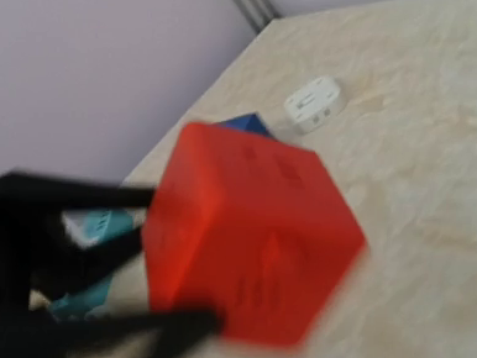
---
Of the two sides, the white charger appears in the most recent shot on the right.
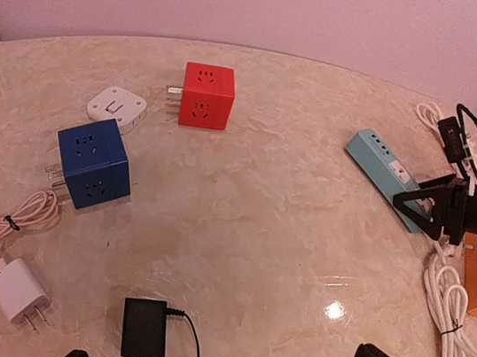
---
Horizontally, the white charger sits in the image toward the left.
